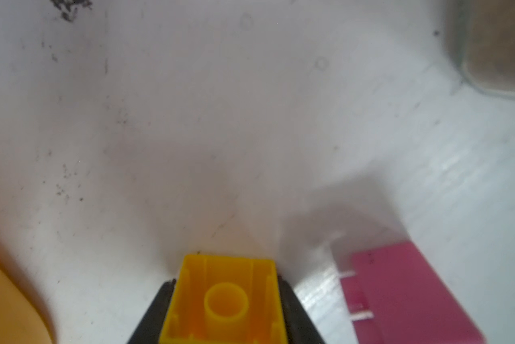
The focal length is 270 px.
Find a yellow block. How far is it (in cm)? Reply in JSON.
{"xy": [223, 343], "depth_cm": 6.8}
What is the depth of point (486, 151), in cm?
7.3
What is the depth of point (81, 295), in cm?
11.3
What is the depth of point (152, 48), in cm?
8.3
